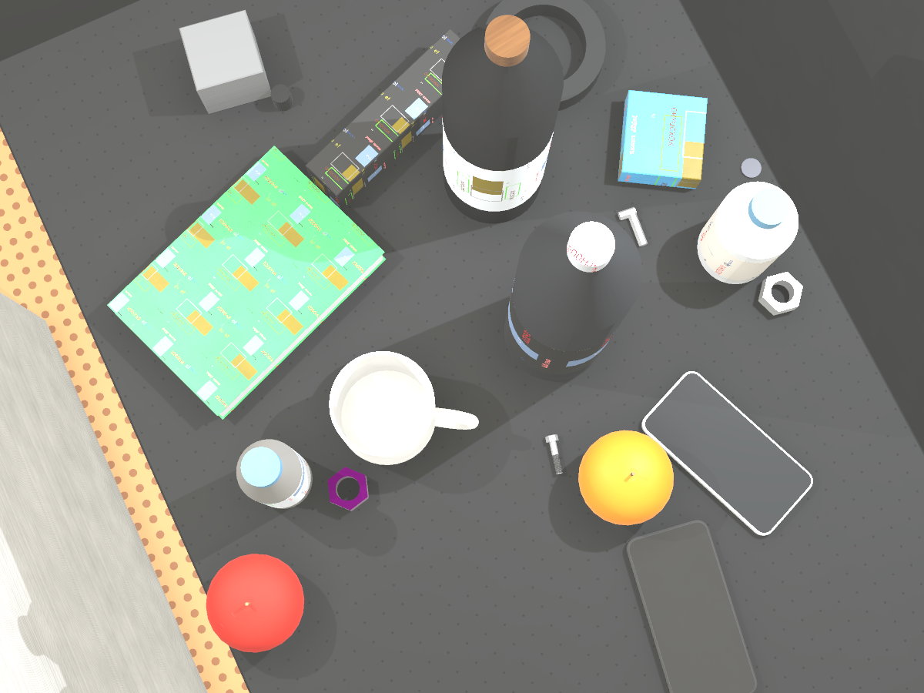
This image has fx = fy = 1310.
**Question:** What's the range from the camera to the nut at (791, 287)? (Unit: cm)
**Answer:** Maybe 114.9 cm.

**Question:** What is the Euclidean distance between the box at (662, 139) and the nut at (791, 287)? (Unit: cm)
**Answer:** I get 17.2 cm.

**Question:** At what distance from the camera does the box at (662, 139) appear? (Unit: cm)
**Answer:** Looks like 115.3 cm.

